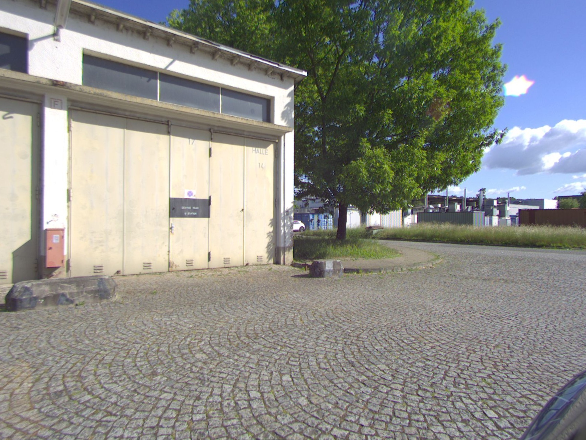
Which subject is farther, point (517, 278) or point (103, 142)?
point (517, 278)

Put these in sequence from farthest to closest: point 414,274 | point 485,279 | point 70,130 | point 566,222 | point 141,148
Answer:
point 566,222 → point 414,274 → point 485,279 → point 141,148 → point 70,130

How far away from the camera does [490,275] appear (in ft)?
33.8

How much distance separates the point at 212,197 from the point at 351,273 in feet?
14.0

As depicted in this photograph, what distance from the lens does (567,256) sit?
54.1 ft

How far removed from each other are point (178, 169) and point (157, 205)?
3.41ft

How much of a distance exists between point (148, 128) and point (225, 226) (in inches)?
121

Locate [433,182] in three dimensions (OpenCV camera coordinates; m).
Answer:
(6.04, -1.57, 16.06)

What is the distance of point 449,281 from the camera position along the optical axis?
8.86 metres

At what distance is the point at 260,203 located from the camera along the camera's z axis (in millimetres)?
10515

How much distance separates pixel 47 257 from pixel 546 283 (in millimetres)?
11006

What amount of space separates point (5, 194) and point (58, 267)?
168cm

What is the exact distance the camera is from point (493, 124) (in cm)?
1772

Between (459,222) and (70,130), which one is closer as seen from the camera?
(70,130)

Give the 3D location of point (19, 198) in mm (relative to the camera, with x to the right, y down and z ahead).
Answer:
(-5451, -420, 6947)

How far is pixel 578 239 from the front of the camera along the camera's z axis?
24644mm

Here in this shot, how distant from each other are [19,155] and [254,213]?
18.5 ft

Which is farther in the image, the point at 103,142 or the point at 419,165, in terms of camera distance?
the point at 419,165

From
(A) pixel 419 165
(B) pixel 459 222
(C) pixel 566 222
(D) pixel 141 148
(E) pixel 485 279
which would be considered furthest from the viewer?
(B) pixel 459 222

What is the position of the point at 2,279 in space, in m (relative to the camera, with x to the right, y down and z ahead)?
(-5.65, 1.11, 6.76)

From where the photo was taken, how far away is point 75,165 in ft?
24.8

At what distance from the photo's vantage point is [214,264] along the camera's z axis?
9607mm

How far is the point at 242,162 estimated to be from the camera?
10.1 m
